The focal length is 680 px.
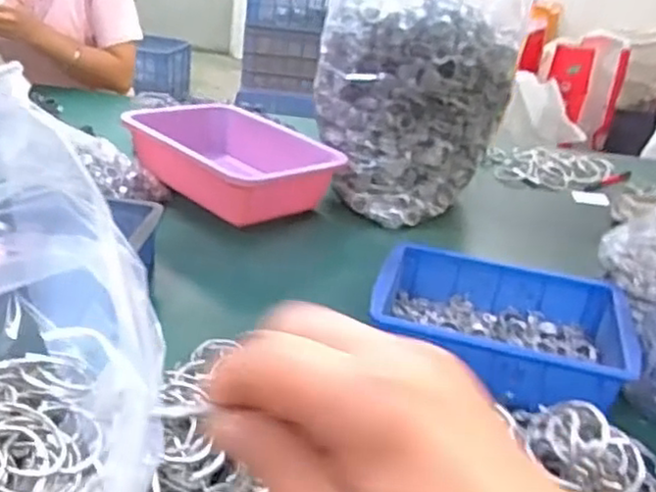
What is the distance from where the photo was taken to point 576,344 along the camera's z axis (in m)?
0.736

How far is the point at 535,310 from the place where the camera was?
0.786m

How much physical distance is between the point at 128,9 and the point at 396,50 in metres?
0.734

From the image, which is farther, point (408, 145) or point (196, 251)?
point (408, 145)

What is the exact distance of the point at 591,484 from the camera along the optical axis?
54.5 cm

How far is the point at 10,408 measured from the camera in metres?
0.461

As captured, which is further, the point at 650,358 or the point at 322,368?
the point at 650,358

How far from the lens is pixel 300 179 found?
0.946 metres

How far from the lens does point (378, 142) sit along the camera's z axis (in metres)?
0.993

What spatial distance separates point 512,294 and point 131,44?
1.000m

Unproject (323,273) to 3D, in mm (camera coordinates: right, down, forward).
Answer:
(-10, 39, 898)

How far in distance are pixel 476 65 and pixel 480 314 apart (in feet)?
1.174

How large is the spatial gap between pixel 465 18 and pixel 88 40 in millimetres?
815

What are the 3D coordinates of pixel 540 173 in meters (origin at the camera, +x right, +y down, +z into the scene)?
(0.342, -0.113, 1.187)

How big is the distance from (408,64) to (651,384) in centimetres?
50.8

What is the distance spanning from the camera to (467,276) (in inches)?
30.72

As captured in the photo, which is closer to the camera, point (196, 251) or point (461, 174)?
point (196, 251)

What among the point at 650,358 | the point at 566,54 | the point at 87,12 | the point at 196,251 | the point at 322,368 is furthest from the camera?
the point at 566,54

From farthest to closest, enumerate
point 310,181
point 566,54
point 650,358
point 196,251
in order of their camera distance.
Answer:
point 566,54 → point 310,181 → point 196,251 → point 650,358

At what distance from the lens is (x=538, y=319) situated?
0.771 metres

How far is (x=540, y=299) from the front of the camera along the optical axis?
0.787m

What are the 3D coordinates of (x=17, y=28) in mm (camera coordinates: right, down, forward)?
(-600, -415, 1283)

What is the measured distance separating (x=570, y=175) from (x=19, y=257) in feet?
3.058
